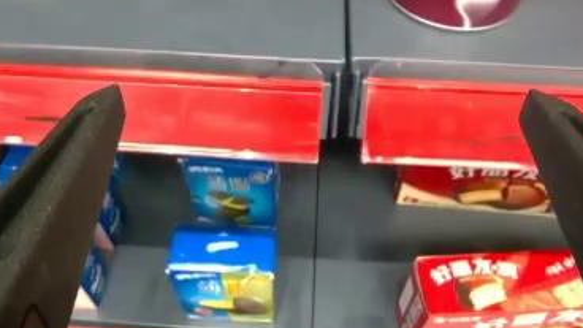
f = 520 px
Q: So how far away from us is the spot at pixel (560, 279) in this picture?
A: Roughly 44.5 cm.
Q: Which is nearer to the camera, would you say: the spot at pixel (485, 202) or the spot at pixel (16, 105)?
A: The spot at pixel (16, 105).
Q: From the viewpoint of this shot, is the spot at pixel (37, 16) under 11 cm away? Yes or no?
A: No.
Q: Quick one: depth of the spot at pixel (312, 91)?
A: Roughly 23.1 cm.
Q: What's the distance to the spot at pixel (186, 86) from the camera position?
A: Roughly 23.2 cm.
